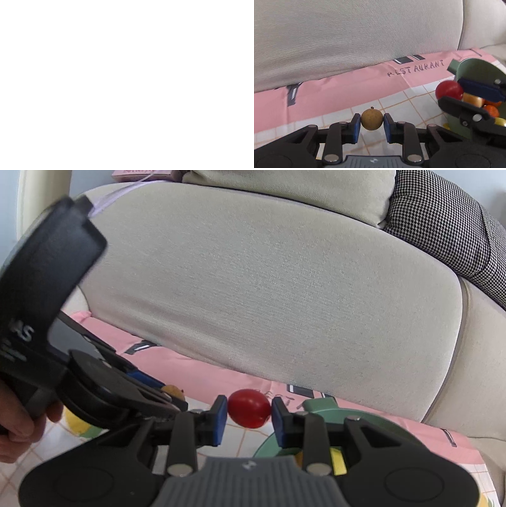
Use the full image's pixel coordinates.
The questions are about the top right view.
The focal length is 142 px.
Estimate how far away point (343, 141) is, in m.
0.099
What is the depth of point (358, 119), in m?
0.130
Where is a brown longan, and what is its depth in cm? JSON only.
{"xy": [371, 119], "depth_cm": 14.1}
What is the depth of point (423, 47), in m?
0.369
